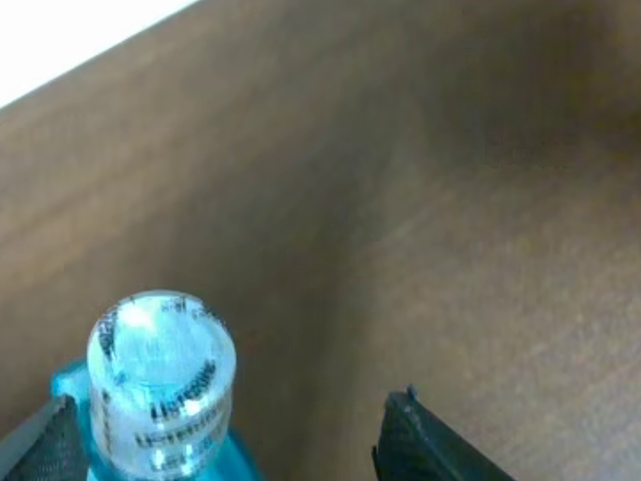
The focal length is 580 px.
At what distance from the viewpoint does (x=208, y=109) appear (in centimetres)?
37.0

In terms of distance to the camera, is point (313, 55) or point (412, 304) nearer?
point (412, 304)

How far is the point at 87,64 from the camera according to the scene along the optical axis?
397mm

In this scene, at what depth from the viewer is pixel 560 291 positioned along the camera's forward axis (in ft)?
0.990

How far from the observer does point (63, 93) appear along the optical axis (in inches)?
15.15

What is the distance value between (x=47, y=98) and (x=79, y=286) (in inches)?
6.14

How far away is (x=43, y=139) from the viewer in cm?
36.5

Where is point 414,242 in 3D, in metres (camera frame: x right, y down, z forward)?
(0.049, 0.001, 0.317)

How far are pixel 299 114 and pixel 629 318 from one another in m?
0.207

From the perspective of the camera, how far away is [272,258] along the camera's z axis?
0.316 metres

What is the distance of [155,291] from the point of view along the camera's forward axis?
0.309 m

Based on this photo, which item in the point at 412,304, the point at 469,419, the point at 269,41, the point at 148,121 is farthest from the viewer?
the point at 269,41

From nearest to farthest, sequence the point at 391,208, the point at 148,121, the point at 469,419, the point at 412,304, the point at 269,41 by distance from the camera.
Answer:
1. the point at 469,419
2. the point at 412,304
3. the point at 391,208
4. the point at 148,121
5. the point at 269,41

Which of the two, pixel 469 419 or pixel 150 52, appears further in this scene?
pixel 150 52

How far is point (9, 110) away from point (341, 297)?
0.888 feet

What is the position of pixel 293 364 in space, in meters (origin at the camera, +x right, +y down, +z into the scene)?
(-0.014, 0.061, 0.288)

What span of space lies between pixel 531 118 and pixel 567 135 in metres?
0.022

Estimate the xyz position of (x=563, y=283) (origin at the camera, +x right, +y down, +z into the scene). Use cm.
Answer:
(11.8, 2.1, 30.4)

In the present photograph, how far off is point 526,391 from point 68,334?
0.754 feet

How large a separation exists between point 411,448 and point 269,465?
7.94 inches

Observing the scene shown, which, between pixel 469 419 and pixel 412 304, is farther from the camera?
pixel 412 304

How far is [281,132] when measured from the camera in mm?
357

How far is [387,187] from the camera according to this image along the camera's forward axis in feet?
1.098
